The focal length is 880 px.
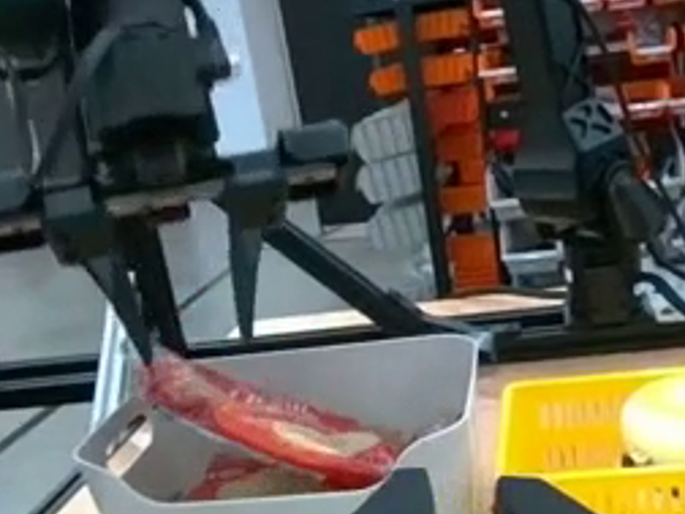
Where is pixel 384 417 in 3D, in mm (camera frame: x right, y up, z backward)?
(24, -92, -491)

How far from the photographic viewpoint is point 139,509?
1.345 feet

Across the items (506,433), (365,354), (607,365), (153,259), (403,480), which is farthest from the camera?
(153,259)

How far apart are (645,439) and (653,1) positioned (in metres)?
1.923

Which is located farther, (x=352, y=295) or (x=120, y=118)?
(x=352, y=295)

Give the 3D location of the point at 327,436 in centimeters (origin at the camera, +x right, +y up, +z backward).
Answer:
(-0.7, -8.9, -42.6)

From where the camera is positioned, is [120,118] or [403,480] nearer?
[403,480]

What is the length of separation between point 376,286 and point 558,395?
0.235m

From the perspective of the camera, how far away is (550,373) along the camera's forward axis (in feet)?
2.044

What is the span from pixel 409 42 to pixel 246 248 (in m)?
2.253

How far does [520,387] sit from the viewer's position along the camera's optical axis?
46.5 centimetres

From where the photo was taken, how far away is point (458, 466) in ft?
1.281

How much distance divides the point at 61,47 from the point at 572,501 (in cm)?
38.5

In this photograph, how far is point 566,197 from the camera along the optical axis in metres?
0.612

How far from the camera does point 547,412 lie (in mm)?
462

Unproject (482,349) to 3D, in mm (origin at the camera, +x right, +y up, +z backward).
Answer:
(105, -70, -648)

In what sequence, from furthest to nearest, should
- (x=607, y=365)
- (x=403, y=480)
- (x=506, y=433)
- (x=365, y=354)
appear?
(x=607, y=365)
(x=365, y=354)
(x=506, y=433)
(x=403, y=480)

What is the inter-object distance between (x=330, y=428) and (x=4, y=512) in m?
2.315

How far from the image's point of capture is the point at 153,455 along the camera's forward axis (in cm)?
49.1

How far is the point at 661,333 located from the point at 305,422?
12.64 inches

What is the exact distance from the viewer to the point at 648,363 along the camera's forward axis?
615mm

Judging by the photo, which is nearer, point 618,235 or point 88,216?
point 88,216

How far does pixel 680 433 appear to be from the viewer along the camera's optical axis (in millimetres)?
378
